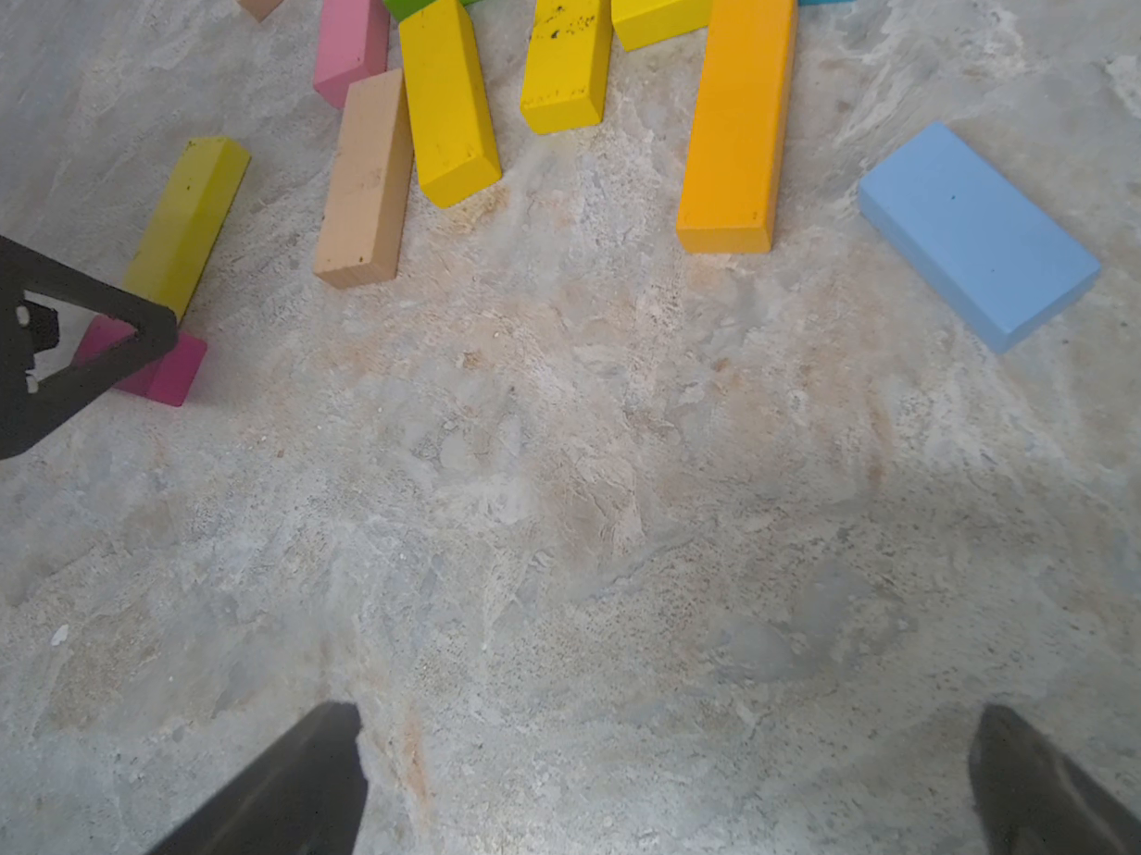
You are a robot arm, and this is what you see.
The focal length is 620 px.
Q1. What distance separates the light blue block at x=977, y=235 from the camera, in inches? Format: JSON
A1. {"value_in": 6.7}

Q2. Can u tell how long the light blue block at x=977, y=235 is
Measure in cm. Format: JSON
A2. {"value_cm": 6.2}

